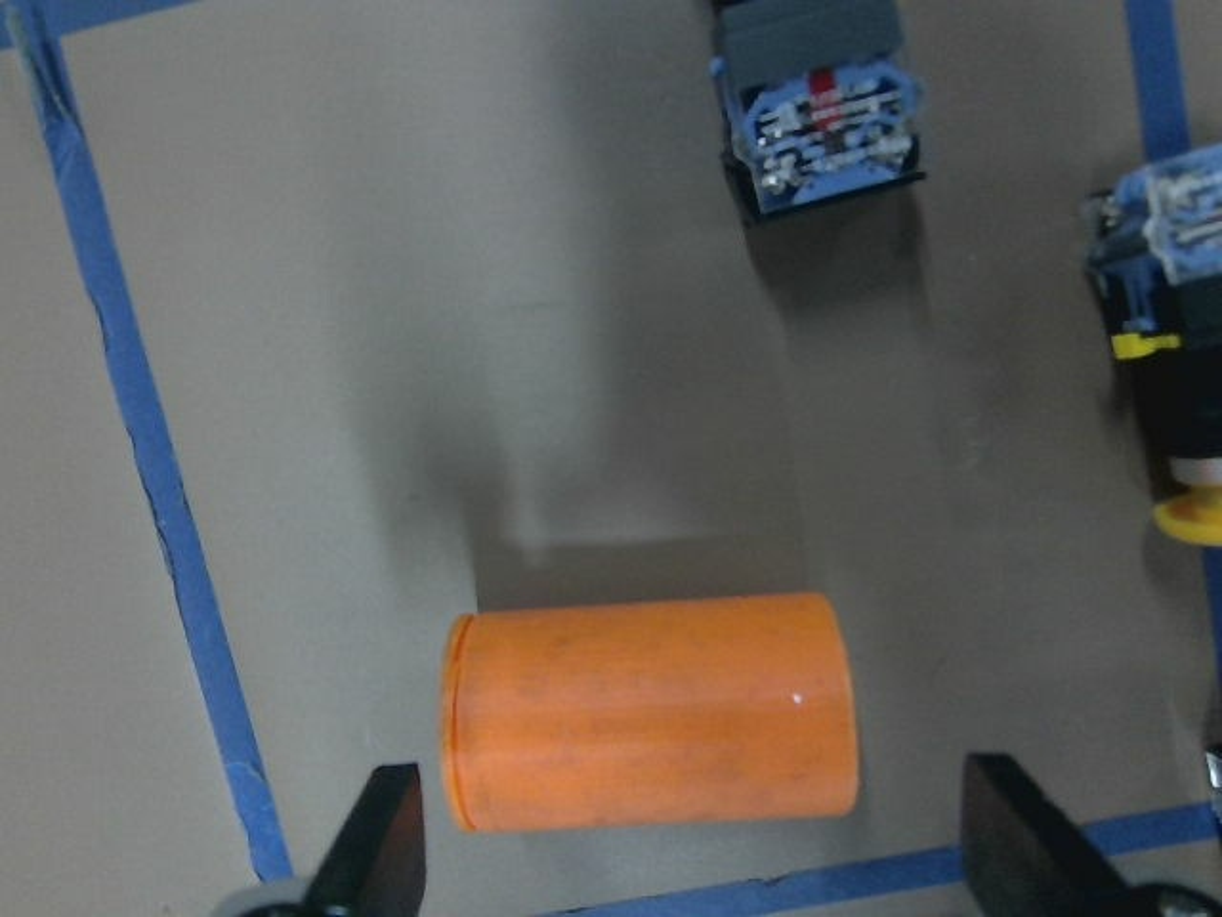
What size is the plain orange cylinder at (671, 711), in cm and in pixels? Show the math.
True size ≈ 7.9 cm
Opposite edges: (441, 723), (853, 703)
Size in the image = sqrt((853 - 441)^2 + (723 - 703)^2) = 412 px
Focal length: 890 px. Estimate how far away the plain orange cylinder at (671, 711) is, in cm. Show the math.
Depth = focal length * true size / size in the image = 890 * 7.9 / 412 = 17.1 cm
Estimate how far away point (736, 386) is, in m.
0.201
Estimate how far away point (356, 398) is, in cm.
20.5
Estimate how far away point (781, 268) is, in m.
0.197
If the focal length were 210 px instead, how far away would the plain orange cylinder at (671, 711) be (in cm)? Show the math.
Depth = focal length * true size / size in the image = 210 * 7.9 / 412 = 4.0 cm
